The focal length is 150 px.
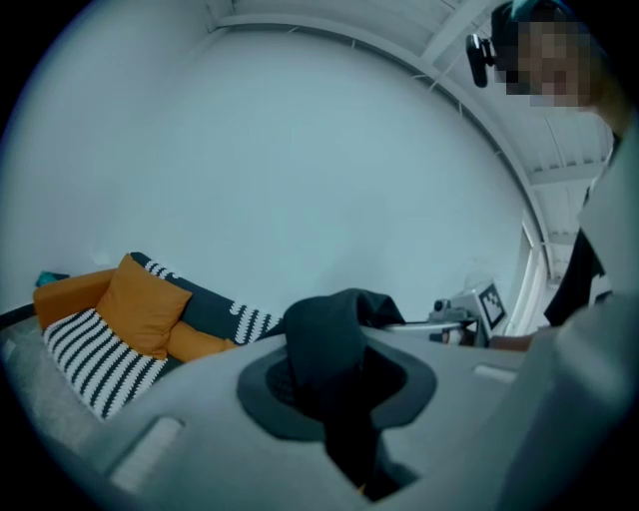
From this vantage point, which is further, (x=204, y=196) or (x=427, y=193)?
(x=427, y=193)

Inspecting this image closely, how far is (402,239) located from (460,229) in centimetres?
59.1

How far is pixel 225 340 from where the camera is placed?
0.604 metres

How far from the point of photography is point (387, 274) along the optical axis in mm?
847

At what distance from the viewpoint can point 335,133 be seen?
0.740 metres

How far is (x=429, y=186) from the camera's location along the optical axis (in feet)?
2.765

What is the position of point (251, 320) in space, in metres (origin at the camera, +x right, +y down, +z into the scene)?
(-0.381, 0.346, 0.705)

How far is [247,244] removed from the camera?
2.367 ft

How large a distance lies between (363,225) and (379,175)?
0.322m

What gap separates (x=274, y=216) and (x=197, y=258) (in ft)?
1.575

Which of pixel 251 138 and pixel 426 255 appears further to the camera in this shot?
pixel 426 255

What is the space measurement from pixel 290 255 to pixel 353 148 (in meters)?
0.713

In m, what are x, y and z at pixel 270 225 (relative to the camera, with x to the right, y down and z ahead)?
(-0.275, -0.152, 0.734)

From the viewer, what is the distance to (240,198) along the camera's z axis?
69.1cm

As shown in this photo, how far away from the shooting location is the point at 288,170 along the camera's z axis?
2.380ft

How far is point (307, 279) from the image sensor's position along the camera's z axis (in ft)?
2.579

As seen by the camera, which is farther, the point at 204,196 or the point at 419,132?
the point at 419,132
